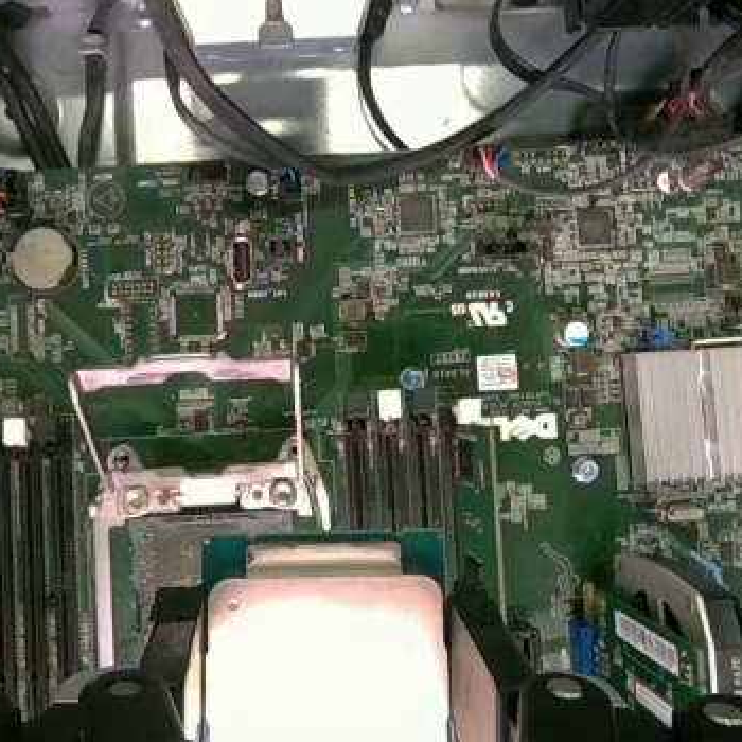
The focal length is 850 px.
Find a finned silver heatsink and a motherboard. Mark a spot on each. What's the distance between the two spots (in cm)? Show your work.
Finned silver heatsink: pixel (702, 422), depth ≈ 26.1 cm
Motherboard: pixel (594, 386), depth ≈ 27.1 cm
Difference across the image ≈ 3.2 cm
Depth difference = 27.1 − 26.1 = 1.0 cm
Distance = √(difference across the image² + depth difference²) = √(3.2² + 1.0²) = 3.4 cm
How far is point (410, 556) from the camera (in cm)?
15.7
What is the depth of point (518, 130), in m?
0.287
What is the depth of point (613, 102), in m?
0.277
